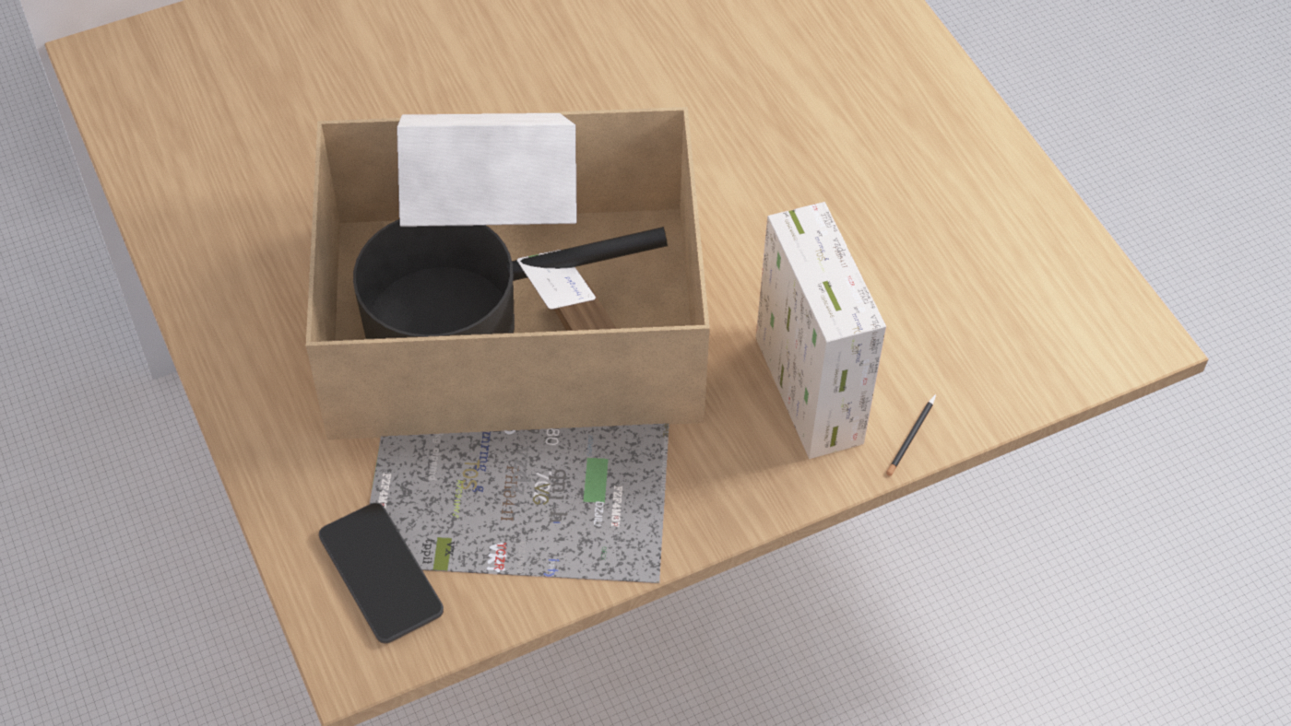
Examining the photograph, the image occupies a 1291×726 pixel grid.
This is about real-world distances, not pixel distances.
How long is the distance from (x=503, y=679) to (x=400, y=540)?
76.1 cm

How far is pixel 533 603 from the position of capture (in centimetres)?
191.2

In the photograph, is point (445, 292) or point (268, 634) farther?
point (268, 634)

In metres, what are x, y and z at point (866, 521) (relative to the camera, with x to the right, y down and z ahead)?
(0.325, 0.233, 2.808)

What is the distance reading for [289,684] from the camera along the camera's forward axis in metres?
2.646

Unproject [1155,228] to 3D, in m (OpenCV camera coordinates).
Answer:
(0.839, -0.222, 3.138)

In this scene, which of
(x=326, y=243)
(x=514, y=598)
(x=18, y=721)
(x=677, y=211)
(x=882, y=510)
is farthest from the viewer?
(x=882, y=510)

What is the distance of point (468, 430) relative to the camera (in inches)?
79.69

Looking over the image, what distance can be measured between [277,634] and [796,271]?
1.144m

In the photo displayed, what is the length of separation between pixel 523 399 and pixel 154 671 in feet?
3.138

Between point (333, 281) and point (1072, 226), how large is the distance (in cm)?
84.6

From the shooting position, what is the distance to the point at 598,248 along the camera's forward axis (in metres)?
2.030

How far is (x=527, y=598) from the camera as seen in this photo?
1915mm

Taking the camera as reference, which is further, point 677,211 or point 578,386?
point 677,211

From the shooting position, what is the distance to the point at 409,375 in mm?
1935

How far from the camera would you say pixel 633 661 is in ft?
8.763

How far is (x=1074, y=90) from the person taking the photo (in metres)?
3.316
